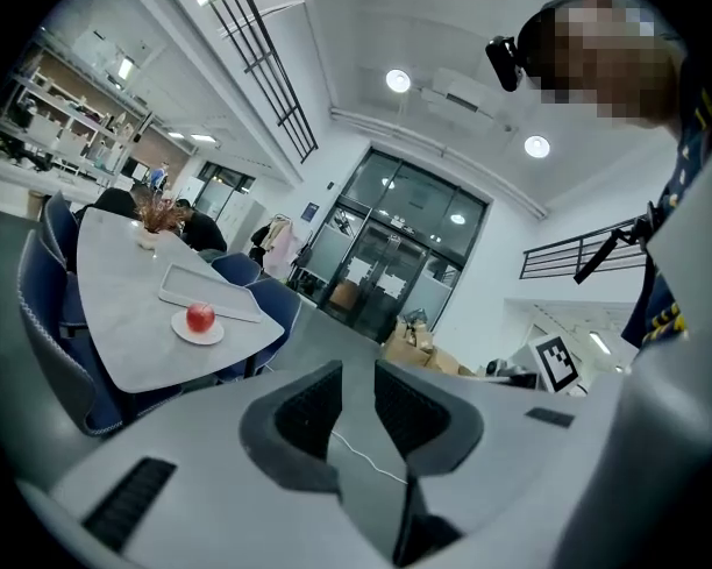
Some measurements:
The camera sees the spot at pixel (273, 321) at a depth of 0.7 meters.
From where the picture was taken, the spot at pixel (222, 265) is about 1.1 meters away.
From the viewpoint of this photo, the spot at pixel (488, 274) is 3.5 meters away.
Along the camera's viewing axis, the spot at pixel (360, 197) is 4.1 meters out.
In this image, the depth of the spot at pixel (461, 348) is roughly 3.5 meters.
